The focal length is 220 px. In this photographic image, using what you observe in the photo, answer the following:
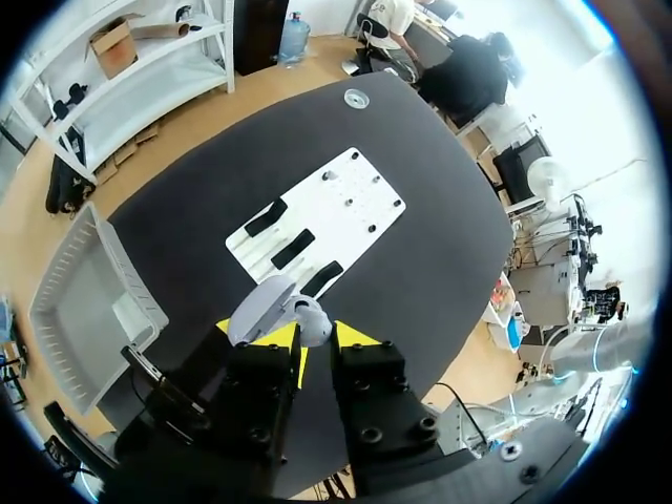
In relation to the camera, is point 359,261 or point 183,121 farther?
point 183,121

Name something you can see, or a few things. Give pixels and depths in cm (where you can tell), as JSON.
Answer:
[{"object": "small white earbud", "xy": [313, 312], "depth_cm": 11.4}, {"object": "tray", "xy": [88, 303]}, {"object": "board", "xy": [336, 210], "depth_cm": 37.0}]

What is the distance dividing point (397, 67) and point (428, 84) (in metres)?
0.28

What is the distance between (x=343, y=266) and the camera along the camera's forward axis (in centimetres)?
35.5

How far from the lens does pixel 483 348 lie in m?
1.19

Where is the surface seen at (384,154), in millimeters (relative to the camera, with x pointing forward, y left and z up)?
(433, -132, 192)

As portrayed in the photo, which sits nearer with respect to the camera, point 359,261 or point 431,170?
point 359,261

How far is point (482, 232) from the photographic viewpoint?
0.48 m

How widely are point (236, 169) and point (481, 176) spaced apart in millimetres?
664

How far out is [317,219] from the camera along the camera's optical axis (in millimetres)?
358

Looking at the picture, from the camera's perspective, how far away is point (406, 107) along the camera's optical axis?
496mm

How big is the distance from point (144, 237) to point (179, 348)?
18.9 cm

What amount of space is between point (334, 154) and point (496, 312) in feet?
4.88

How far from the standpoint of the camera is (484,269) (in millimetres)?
460

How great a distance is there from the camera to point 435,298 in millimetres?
400

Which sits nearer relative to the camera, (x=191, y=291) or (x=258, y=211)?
(x=191, y=291)

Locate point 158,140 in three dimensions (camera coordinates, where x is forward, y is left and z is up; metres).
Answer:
(1.000, 1.042, 0.665)

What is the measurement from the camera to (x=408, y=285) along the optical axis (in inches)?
15.28
